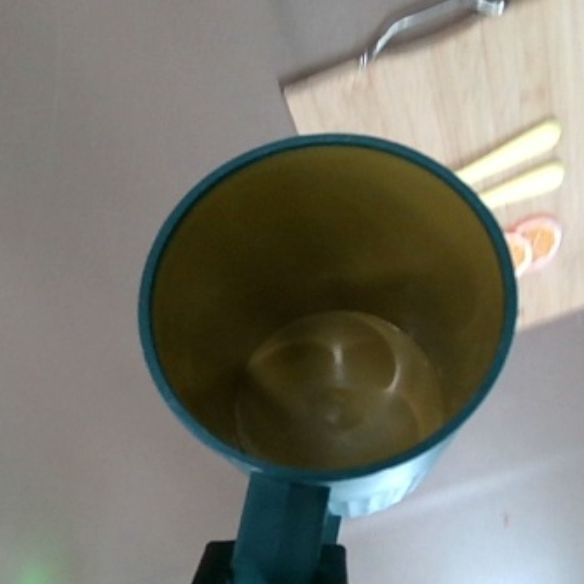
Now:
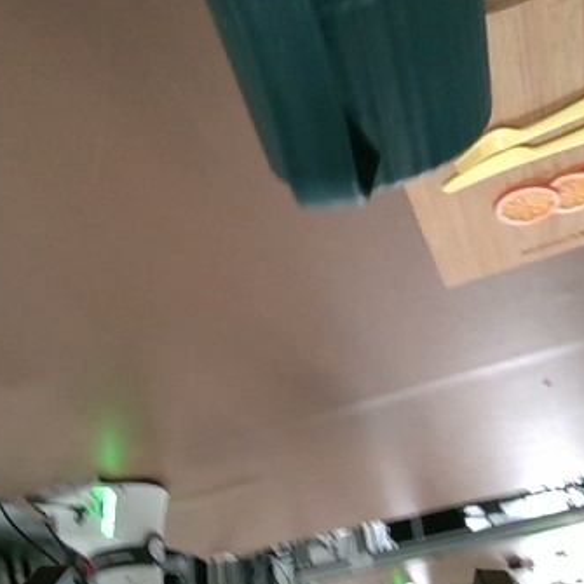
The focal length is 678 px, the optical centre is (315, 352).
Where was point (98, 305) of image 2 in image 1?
[30, 375]
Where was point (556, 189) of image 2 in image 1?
hidden
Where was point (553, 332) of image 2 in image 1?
[505, 447]
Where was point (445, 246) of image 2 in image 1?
hidden
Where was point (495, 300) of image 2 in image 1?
hidden
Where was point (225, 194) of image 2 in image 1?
hidden
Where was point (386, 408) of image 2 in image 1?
hidden
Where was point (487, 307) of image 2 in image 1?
hidden
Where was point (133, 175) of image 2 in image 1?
[76, 212]
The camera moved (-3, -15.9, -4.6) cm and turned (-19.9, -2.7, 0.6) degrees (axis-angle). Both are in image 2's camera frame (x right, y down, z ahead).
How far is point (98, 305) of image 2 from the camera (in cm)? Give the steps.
Match in image 1: (30, 375)
Lens distortion: small
Corrected for the turn = (30, 375) rotated by (19.9, 2.7, -0.6) degrees = (53, 137)
Shift in y = 137 − 305 = -168 px
Pixels from centre = 137 − 352 = -215 px
Depth = (focal length × move down − pixels from centre × move ahead) / shift = (678 × (-15.9) − (-215) × (-4.6)) / (-168) = (-10780.2 − 989) / (-168) = -11769.2 / (-168) = 70.1 cm
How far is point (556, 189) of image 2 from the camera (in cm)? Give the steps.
Match in image 1: hidden, so can't triangulate
Estimated depth ≈ 60.7 cm
